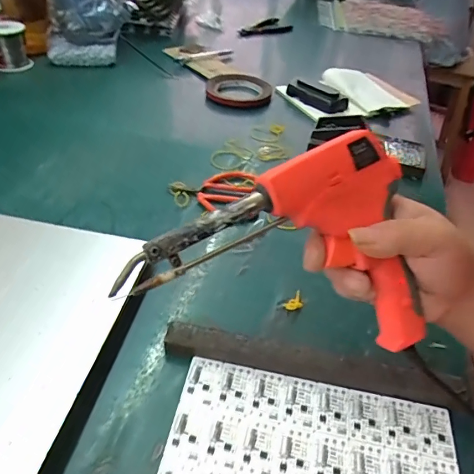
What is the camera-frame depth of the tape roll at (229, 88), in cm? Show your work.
Edges: (205, 86), (272, 94)
Actual size parallel to the image plane ≈ 11.6 cm
Apparent size = √((272 - 205)² + (94 - 86)²) = 67 px
Focal length ≈ 430 px
Depth = focal length · actual size / apparent size = 430 · 11.6 / 67 = 74.4 cm
